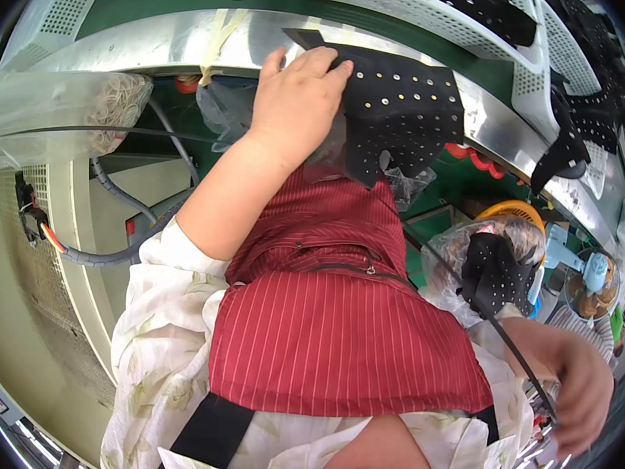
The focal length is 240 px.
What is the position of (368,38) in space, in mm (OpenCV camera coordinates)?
(68, -236, 211)

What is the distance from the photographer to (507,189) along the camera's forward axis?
0.972 meters

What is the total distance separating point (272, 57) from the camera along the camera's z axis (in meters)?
0.190

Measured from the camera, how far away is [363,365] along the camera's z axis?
6.05 inches

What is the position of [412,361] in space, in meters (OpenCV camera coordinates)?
(0.079, 0.100, 0.158)

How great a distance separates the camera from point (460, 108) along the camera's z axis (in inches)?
8.67

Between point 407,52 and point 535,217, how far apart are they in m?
0.692

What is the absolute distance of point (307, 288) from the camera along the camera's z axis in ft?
0.640

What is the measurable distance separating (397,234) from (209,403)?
1.555 feet

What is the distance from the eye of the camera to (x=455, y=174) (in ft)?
3.093

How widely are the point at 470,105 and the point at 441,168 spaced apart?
33.61 inches

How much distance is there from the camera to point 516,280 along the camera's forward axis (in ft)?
1.300

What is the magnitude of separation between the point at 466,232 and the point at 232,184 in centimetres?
51.6

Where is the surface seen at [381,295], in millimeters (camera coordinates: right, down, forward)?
(64, 57, 213)

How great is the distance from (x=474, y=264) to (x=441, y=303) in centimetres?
13.3

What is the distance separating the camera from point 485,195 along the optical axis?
912 mm

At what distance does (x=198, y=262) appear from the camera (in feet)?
0.696

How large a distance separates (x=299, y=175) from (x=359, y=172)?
0.145 m
